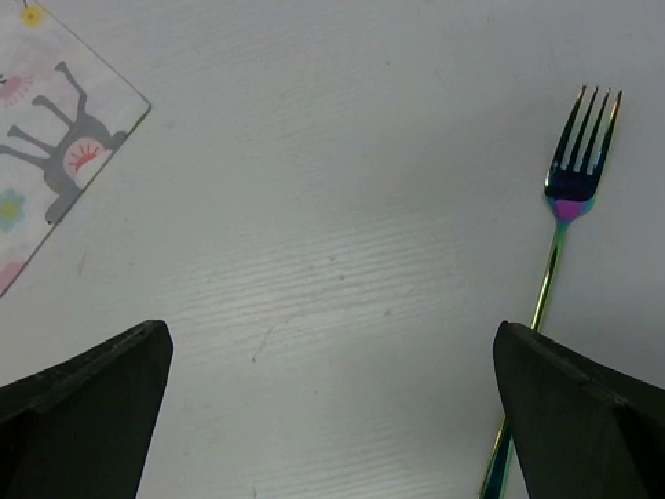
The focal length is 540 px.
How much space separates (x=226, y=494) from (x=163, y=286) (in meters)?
0.116

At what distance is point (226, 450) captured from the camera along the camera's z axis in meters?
0.281

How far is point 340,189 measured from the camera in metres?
0.284

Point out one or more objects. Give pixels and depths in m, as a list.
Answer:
- iridescent fork [563, 239]: 0.258 m

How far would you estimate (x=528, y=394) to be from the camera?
0.122 meters

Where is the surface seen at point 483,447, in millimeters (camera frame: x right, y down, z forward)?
(72, 94, 255)

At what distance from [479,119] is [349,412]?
0.161m

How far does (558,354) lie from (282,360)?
0.187m

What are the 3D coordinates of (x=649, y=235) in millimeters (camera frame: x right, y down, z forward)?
(147, -7, 250)

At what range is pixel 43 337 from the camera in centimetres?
31.2

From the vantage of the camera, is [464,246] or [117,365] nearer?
[117,365]

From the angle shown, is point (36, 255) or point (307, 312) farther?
point (36, 255)

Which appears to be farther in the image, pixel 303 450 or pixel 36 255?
pixel 36 255

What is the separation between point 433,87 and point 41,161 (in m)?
0.233

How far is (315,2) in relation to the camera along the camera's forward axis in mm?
299

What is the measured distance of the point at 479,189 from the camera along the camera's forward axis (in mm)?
269

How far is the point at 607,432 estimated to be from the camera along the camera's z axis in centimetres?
8.6

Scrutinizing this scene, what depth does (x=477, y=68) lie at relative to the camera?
10.85 inches
